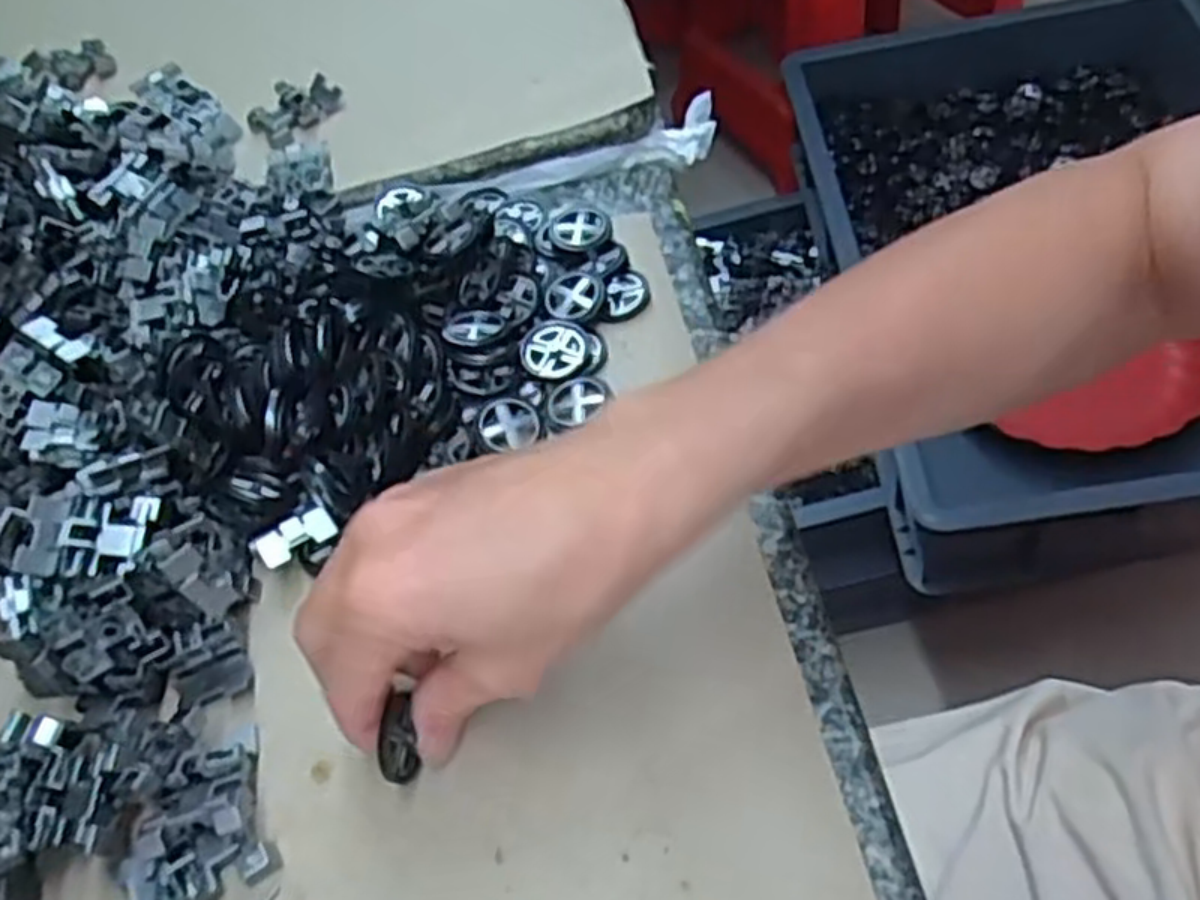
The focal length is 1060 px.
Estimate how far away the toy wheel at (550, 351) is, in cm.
42.8
